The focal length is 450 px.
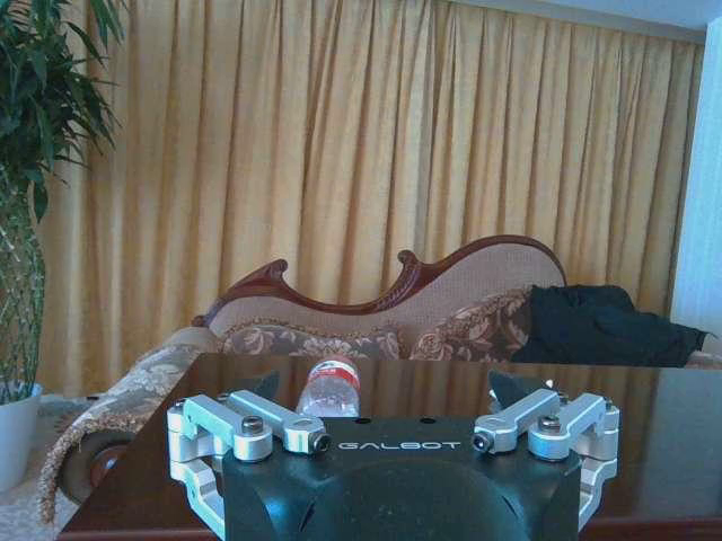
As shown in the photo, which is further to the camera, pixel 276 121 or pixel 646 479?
pixel 276 121

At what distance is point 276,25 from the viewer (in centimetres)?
230.2

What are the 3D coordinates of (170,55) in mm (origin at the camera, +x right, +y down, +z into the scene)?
(-968, -1110, 2225)

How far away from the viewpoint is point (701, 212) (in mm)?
2243

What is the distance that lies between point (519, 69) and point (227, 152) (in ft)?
5.665

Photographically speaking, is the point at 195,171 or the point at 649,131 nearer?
the point at 195,171

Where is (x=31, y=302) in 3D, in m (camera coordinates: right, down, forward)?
(-1.273, 0.104, 1.691)

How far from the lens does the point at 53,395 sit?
2318 millimetres

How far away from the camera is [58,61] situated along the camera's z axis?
62.48 inches

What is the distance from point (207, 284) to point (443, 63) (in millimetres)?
1791

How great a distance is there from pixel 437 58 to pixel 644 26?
1.261 meters

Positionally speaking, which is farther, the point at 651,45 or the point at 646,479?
the point at 651,45

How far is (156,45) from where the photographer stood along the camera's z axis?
2210 millimetres

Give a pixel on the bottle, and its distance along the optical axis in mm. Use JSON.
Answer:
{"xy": [329, 389], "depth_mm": 473}

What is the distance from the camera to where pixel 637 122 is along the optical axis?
2.720 metres

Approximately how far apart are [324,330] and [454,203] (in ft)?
3.938

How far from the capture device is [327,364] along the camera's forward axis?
0.526 metres

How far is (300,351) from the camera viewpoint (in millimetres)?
1657
